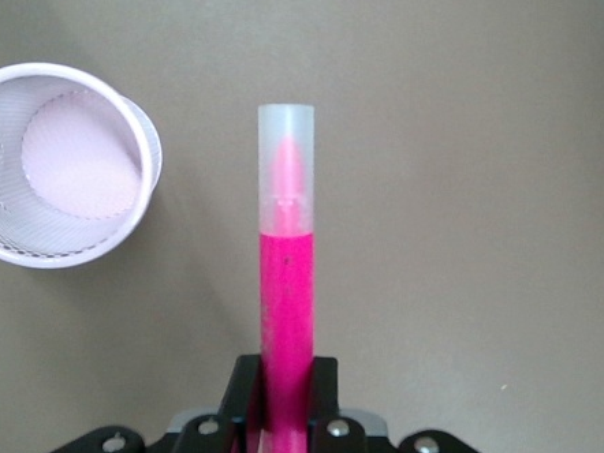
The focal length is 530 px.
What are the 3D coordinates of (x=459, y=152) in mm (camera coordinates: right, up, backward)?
(113, 54, -373)

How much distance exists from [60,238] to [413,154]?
22.9 centimetres

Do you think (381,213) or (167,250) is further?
(381,213)

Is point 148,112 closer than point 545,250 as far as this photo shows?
Yes

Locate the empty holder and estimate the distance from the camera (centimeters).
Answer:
(82, 156), 32.2 centimeters

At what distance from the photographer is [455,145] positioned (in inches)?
14.64

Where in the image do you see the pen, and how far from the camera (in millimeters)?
(287, 280), 147 millimeters

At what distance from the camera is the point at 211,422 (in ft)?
0.403

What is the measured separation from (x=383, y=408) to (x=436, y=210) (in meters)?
0.153

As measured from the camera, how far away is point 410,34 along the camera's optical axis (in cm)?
35.2

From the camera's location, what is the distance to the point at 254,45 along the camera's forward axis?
334 mm

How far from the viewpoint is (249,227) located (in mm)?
354

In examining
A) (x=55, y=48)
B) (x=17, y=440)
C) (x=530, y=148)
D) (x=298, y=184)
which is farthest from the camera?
(x=530, y=148)

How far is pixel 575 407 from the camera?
0.433m

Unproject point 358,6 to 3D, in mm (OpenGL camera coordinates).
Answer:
(38, 146, -342)

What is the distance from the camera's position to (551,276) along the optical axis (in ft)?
1.333

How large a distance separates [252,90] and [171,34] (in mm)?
59

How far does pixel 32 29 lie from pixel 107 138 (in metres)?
0.076

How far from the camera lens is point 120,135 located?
1.062 ft
